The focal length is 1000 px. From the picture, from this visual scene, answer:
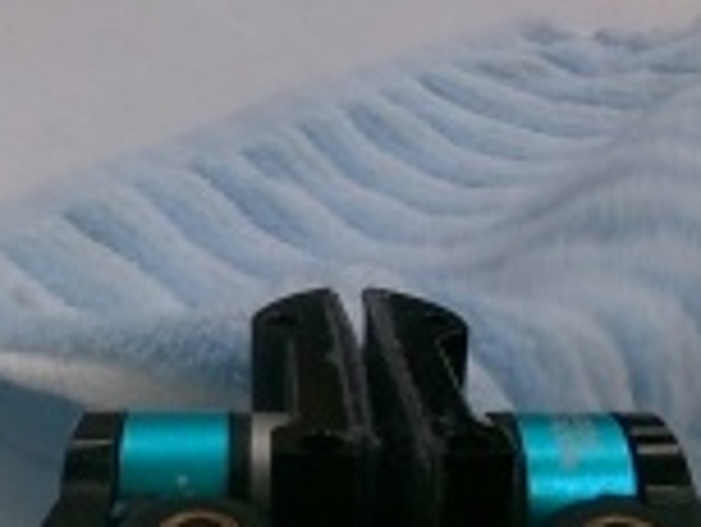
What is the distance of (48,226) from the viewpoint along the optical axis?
208 mm

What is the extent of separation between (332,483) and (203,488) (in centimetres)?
1.1

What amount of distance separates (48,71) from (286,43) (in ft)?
0.25

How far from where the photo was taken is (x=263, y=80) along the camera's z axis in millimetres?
284

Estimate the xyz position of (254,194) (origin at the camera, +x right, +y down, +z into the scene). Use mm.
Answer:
(-23, -16, 232)

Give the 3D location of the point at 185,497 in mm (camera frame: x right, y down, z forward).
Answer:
(-14, 20, 82)

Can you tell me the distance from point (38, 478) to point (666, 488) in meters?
0.12

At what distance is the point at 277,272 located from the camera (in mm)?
215

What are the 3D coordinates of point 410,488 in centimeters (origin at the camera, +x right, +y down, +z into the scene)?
(0.5, 1.8, 7.9)

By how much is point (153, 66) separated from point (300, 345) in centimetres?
19.6

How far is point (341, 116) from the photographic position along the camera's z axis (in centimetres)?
26.6

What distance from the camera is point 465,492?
0.08 meters

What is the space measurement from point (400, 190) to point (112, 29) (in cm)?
10.0

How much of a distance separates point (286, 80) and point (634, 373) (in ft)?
0.50

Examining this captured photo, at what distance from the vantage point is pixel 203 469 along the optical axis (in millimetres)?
82

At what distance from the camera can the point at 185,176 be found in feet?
0.76

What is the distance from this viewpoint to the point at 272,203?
231 mm

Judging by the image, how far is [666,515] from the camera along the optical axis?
7.6cm
